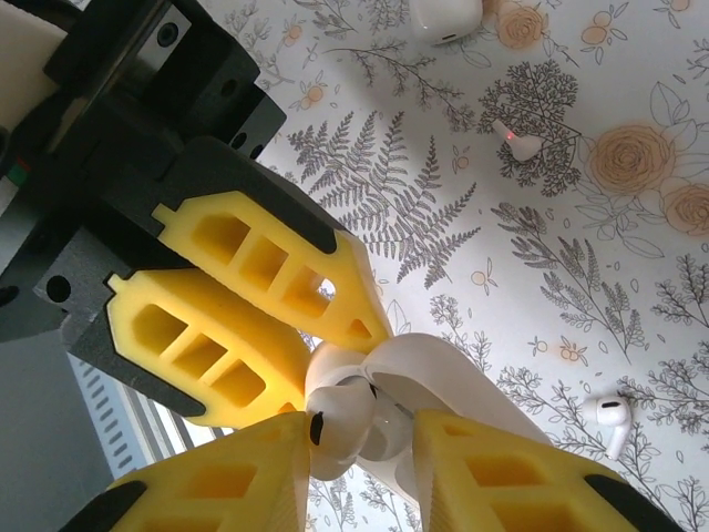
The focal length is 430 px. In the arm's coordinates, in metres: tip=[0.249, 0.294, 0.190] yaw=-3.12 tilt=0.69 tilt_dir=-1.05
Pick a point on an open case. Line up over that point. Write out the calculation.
Open case: at (465, 388)
Where the gripper would land: (363, 430)
Error right in the image ~ 0.022 m
Error up in the image ~ 0.010 m
Image right, in the arm's axes = (cos(yaw), sin(yaw)) = (cos(-3.12), sin(-3.12)) = (-1.000, -0.022)
Image up, in the arm's axes = (-sin(yaw), cos(yaw)) = (0.022, -1.000)
Move = error right * image right + error up * image up = 0.022 * (-1.000, -0.022) + 0.010 * (0.022, -1.000) = (-0.022, -0.010) m
New position = tip + move = (0.249, 0.294) + (-0.022, -0.010) = (0.227, 0.284) m
Distance to move = sqrt((-0.022)**2 + (-0.010)**2) = 0.024 m
Lined up to begin with (within 0.02 m)? 0.024 >= 0.02, so no
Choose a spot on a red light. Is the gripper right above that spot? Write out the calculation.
Red light: at (510, 136)
Where the gripper would land: (363, 430)
Error right in the image ~ 0.032 m
Error up in the image ~ 0.132 m
Image right, in the arm's axes = (cos(yaw), sin(yaw)) = (cos(-3.12), sin(-3.12)) = (-1.000, -0.022)
Image up, in the arm's axes = (-sin(yaw), cos(yaw)) = (0.022, -1.000)
Move = error right * image right + error up * image up = 0.032 * (-1.000, -0.022) + 0.132 * (0.022, -1.000) = (-0.029, -0.133) m
New position = tip + move = (0.249, 0.294) + (-0.029, -0.133) = (0.220, 0.161) m
Distance to move = sqrt((-0.029)**2 + (-0.133)**2) = 0.136 m
Lined up (within 0.02 m)? 0.136 >= 0.02, so no
